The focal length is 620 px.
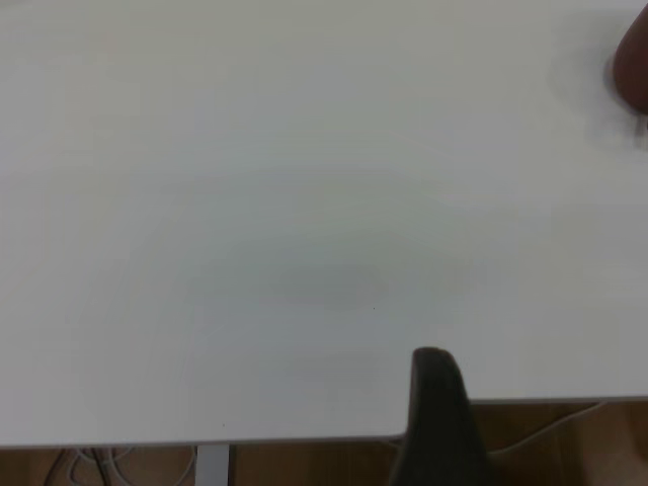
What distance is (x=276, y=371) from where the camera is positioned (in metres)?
0.47

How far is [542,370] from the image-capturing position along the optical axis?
1.546 feet

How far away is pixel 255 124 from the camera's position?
0.56 m

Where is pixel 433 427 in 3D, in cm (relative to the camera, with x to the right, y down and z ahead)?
(1.6, 2.8, 9.7)

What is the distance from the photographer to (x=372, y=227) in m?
0.52

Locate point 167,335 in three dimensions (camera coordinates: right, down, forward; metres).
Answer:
(-0.127, 0.066, 0.484)

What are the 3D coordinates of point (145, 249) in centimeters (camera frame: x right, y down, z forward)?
(-15.3, -0.1, 51.3)

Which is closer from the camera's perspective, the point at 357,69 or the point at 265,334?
the point at 265,334

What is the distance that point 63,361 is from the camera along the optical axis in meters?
0.48

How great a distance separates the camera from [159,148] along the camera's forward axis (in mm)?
551

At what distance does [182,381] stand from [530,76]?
0.41 metres

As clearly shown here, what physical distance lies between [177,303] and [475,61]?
352mm

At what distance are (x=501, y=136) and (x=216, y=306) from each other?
0.952 feet

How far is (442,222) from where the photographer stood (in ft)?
1.71

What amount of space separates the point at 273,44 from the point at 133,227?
22.4 centimetres

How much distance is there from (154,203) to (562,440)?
3.444 ft

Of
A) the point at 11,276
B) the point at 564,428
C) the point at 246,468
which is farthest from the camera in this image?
the point at 564,428

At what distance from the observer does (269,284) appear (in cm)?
50.0

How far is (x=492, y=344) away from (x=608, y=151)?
21.0 cm

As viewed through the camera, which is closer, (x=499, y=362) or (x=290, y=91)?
(x=499, y=362)

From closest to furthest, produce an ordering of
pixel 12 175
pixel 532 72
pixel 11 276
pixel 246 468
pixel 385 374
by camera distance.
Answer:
pixel 385 374, pixel 11 276, pixel 12 175, pixel 532 72, pixel 246 468

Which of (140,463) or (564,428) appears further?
(564,428)

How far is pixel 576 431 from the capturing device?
4.166 feet
